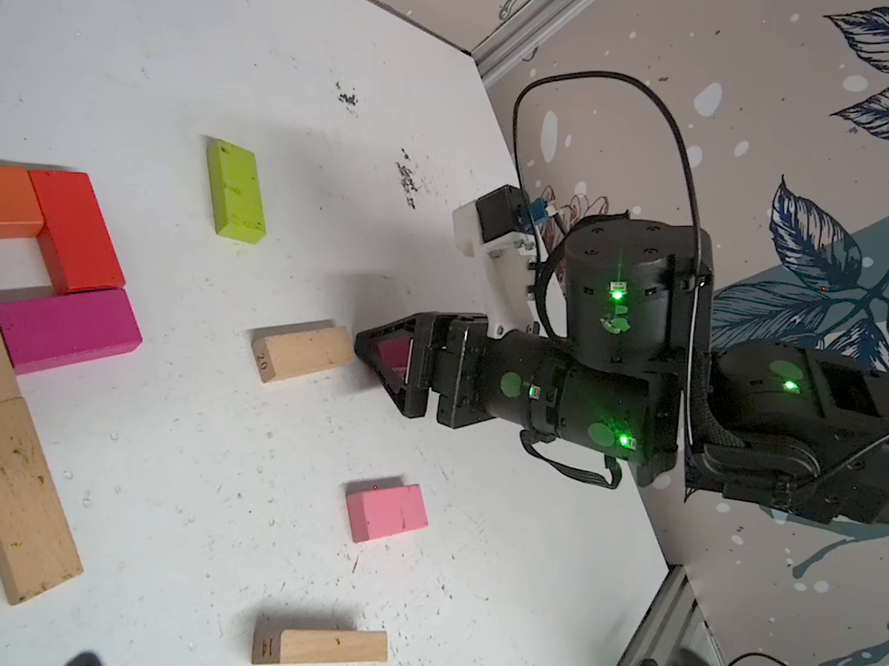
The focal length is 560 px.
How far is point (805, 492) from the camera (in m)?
0.271
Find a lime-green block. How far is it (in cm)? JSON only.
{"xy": [231, 163], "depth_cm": 37.5}
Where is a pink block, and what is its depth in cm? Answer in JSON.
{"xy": [59, 330], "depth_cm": 26.0}
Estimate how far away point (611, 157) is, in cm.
75.4
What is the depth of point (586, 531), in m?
0.594
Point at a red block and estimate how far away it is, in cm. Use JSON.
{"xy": [76, 244], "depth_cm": 27.9}
